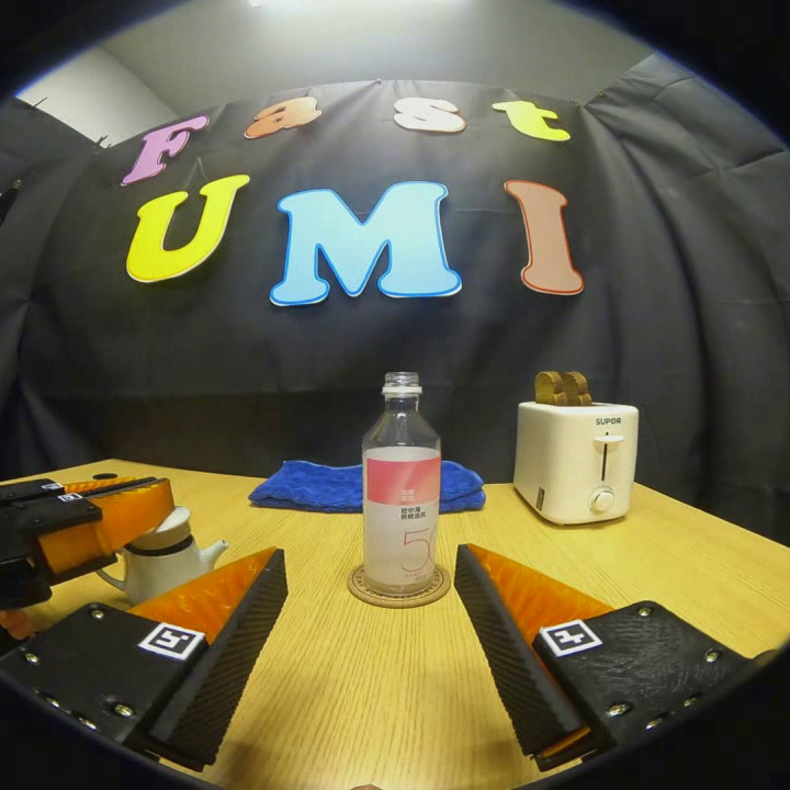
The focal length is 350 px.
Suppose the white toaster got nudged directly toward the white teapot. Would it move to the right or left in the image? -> left
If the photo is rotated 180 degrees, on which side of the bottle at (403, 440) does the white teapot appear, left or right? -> right
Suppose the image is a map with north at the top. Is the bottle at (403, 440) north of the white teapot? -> yes
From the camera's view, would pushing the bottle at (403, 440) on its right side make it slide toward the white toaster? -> no
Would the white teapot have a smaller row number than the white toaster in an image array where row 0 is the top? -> no
